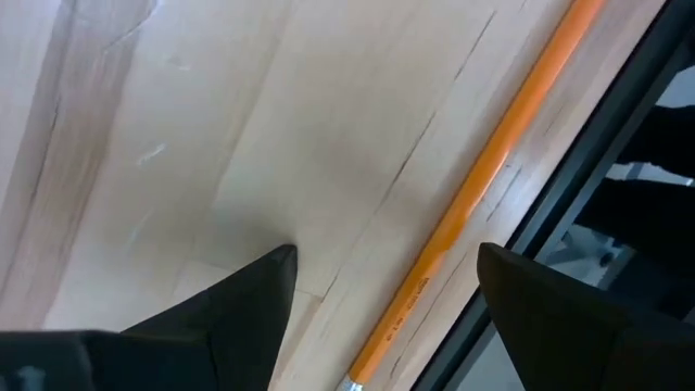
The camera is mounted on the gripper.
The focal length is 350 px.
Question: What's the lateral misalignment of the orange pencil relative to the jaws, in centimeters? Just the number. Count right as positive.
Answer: +3.5

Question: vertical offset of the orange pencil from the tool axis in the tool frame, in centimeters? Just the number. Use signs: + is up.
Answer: +4.9

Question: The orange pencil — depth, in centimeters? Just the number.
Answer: 8.7

